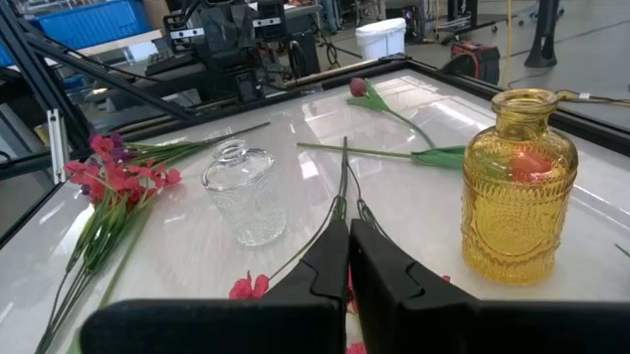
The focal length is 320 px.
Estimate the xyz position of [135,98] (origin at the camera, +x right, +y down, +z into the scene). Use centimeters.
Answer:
(-36.4, -15.9, 65.3)

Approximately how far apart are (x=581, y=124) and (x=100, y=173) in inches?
23.07

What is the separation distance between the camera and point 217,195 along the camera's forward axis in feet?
0.940

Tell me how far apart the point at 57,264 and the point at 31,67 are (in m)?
0.433

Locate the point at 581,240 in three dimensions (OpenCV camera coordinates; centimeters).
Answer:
(21.0, 5.0, 24.7)

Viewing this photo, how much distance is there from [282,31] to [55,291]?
472 millimetres

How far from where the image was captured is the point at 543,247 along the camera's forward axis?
215 millimetres

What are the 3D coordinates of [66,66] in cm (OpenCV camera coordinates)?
(-46.5, -20.7, 60.1)

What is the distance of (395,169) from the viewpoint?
390 millimetres

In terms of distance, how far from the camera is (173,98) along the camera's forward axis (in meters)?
1.024

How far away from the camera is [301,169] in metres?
0.440

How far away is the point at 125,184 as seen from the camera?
39.8 centimetres

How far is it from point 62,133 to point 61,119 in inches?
1.21

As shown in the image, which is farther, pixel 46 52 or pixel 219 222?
pixel 46 52

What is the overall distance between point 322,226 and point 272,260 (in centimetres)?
6.2

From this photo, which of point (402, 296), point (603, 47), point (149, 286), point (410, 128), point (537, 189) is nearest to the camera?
point (402, 296)

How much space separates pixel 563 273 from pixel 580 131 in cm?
22.6

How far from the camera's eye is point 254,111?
69.9 centimetres

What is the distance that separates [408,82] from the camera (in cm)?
65.5

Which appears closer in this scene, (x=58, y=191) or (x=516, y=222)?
(x=516, y=222)

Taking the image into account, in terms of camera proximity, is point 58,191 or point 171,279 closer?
point 171,279

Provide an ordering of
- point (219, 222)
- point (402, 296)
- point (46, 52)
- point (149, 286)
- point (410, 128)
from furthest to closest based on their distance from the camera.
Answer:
point (46, 52), point (410, 128), point (219, 222), point (149, 286), point (402, 296)

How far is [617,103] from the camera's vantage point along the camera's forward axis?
2.064 meters
